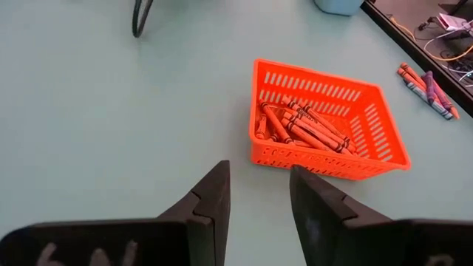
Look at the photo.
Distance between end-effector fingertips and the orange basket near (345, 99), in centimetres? around 22.2 cm
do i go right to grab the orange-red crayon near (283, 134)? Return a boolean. true
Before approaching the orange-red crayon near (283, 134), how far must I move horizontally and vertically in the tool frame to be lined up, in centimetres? right 3.6 cm / down 3.4 cm
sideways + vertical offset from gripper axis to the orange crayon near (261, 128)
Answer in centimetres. right 1.2 cm / down 2.2 cm
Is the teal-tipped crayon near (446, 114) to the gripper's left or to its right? right
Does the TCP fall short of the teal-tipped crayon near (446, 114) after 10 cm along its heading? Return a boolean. true
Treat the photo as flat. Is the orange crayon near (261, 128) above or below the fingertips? above
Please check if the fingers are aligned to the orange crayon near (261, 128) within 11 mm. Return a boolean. false
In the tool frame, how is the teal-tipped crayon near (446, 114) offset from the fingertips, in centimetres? right 29.6 cm / down 4.1 cm / forward 24.6 cm
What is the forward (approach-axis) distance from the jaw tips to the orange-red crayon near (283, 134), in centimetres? around 14.2 cm
